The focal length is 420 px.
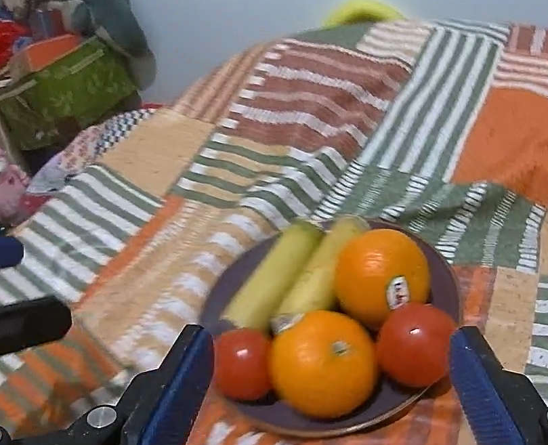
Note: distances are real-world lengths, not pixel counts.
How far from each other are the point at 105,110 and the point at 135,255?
4.281 ft

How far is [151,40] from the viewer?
1529 millimetres

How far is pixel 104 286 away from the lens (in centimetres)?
37.2

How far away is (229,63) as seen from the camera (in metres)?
0.58

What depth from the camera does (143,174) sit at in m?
0.50

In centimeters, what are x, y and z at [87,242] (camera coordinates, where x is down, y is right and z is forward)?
(2.1, -20.5, 42.7)

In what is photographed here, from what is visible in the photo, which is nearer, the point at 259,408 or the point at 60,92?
the point at 259,408

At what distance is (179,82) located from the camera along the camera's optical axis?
1.62 m

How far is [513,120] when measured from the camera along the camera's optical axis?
1.323 ft

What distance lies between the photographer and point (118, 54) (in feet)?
5.04

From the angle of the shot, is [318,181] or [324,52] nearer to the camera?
[318,181]

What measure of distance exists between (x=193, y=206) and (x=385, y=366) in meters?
0.30

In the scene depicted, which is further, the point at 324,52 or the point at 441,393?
the point at 324,52

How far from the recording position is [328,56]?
0.53 metres

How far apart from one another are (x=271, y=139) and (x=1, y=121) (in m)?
1.53

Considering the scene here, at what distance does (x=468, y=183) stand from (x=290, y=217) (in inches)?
6.80

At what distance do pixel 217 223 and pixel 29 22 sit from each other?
151.2 cm

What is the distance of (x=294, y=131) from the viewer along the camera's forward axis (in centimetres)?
47.4

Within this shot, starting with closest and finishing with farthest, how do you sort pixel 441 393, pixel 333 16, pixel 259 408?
pixel 441 393
pixel 259 408
pixel 333 16

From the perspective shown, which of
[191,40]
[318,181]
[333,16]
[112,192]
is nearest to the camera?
[318,181]

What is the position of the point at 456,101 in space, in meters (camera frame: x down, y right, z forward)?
(-0.147, 0.214, 0.452)

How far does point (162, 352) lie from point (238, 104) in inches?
13.58

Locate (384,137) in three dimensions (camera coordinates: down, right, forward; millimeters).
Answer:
(-96, 123, 454)
